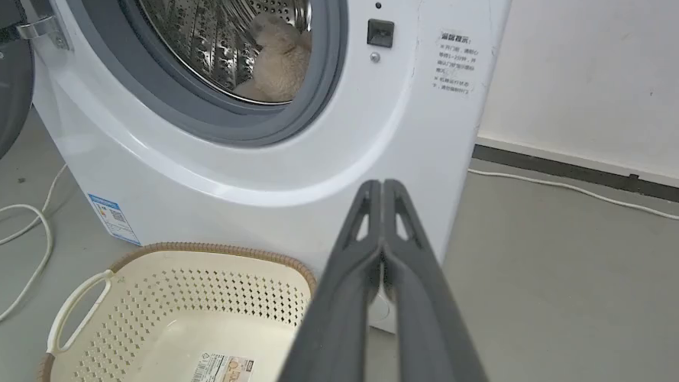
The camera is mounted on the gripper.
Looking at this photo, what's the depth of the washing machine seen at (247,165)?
0.483 m
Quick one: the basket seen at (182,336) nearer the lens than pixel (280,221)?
no
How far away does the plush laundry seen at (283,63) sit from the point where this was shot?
0.566 m
